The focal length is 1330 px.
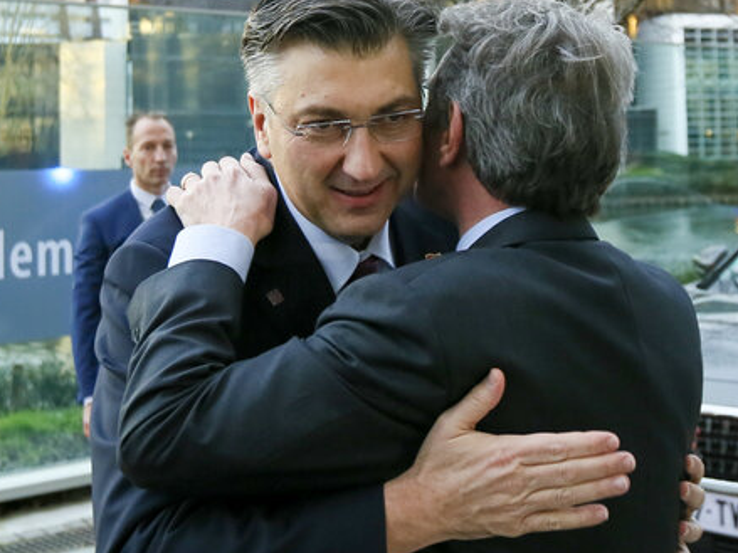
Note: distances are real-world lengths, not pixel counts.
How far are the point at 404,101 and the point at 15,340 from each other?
18.3ft

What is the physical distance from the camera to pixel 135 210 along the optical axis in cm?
605

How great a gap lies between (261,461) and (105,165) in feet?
20.4

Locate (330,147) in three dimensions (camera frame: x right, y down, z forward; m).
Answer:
(-0.05, -0.17, 1.71)

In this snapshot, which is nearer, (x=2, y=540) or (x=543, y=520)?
(x=543, y=520)

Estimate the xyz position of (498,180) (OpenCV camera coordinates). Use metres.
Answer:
(0.16, -0.12, 1.62)

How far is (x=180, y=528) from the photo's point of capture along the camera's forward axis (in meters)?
1.48

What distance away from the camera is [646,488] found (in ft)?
5.31

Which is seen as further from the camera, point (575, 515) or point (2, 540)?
point (2, 540)

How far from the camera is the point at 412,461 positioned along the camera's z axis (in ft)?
4.97

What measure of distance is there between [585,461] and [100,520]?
1.93 ft

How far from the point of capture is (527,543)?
153 cm

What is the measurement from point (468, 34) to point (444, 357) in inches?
16.8

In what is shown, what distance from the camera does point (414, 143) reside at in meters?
1.72

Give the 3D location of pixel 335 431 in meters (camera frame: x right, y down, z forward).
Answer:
(-0.04, 0.17, 1.44)

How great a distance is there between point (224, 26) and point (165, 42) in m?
0.41

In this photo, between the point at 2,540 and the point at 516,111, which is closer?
the point at 516,111

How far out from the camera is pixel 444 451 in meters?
1.49

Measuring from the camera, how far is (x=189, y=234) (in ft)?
5.40

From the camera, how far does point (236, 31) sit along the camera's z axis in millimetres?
8022

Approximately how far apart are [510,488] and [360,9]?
62cm
